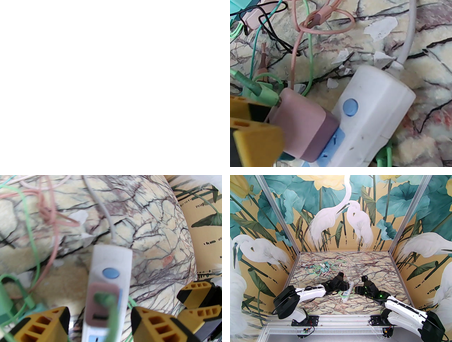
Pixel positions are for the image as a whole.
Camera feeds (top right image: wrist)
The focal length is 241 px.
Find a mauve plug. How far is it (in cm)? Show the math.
Pixel: (306, 128)
Edges: (271, 109), (327, 144)
Size in pixels = √((327 − 271)² + (144 − 109)²) = 66 px
Real size ≈ 4.8 cm
Depth = focal length × real size ÷ size in pixels = 241 × 4.8 ÷ 66 = 17.5 cm
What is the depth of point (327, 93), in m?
0.243
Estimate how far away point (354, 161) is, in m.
0.163
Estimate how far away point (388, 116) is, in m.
0.164
